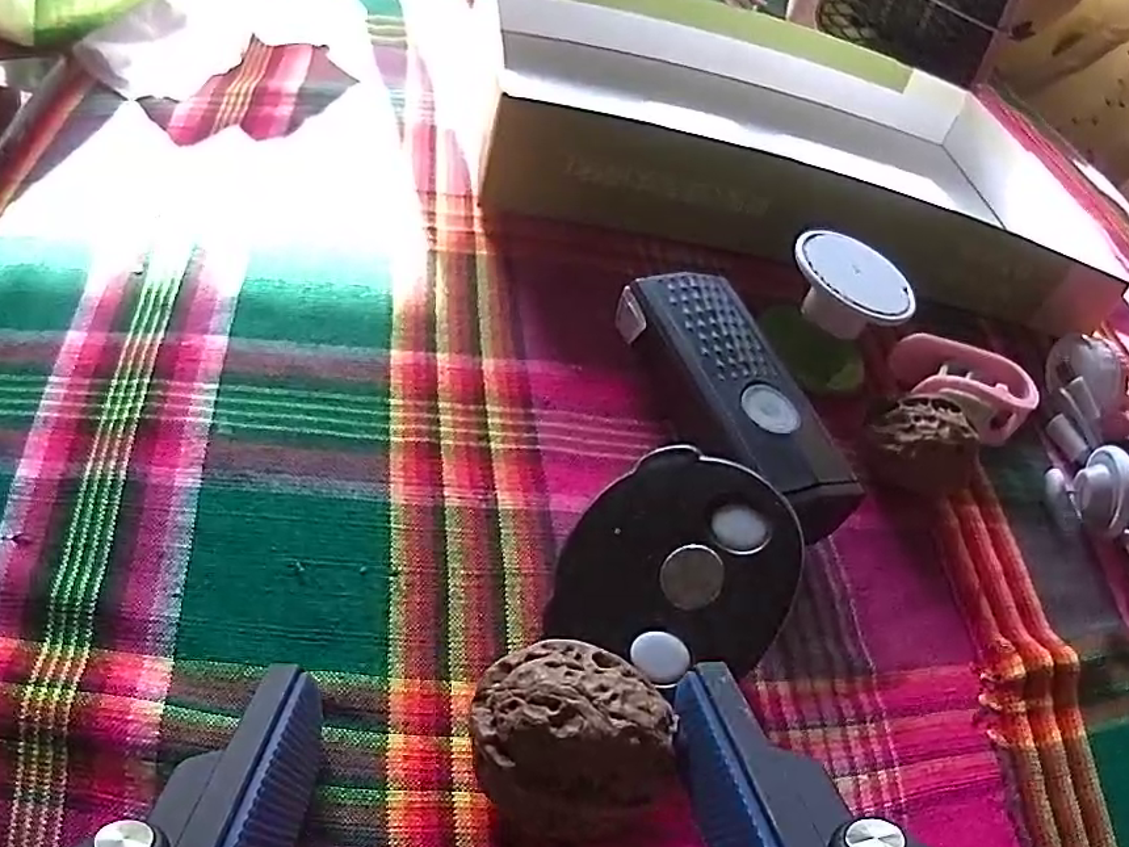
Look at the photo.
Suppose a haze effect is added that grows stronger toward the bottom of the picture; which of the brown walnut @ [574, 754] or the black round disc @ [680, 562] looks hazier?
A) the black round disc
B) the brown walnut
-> B
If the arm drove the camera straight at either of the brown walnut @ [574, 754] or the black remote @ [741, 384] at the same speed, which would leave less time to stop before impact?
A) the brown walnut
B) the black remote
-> A
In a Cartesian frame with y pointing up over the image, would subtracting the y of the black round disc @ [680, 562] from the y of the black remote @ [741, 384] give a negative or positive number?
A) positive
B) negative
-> A
